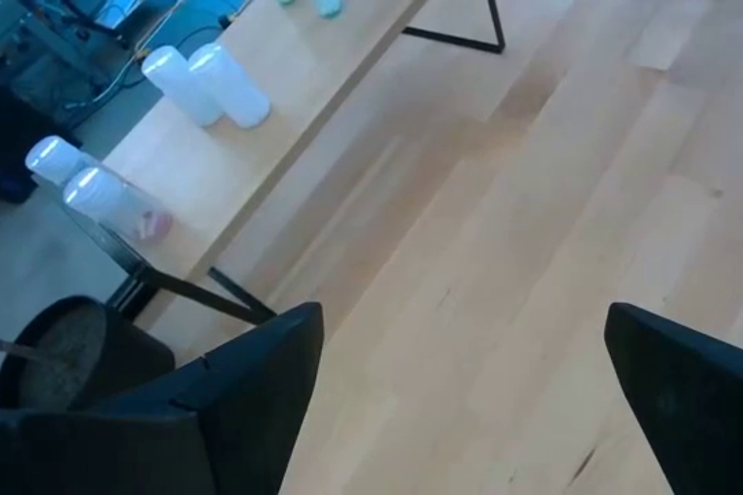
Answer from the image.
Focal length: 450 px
[INFO] gripper advance to level with the small bottle at (102, 197): 204mm
[INFO] the small bottle at (102, 197) left/right of gripper: left
